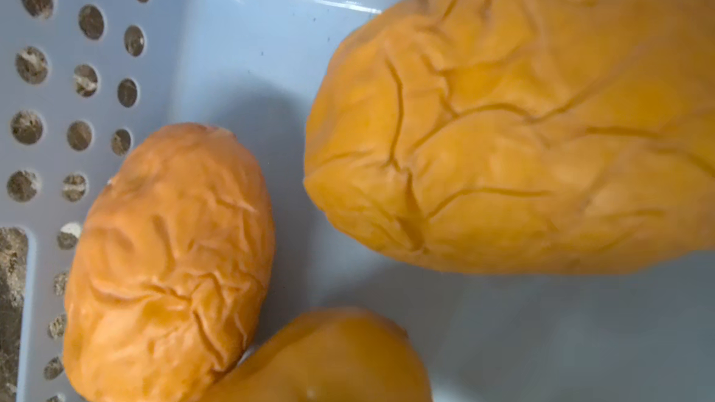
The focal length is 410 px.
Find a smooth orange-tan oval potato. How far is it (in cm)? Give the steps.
Pixel: (175, 250)
Edges: (77, 245), (261, 302)
Size in pixels = sqrt((261 - 77)^2 + (302 - 245)^2) = 193 px
True size: about 5.1 cm
Distance = focal length * true size / size in pixels = 410 * 5.1 / 193 = 10.8 cm
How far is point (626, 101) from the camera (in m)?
0.06
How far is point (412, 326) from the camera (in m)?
0.13
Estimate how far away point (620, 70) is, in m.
0.06
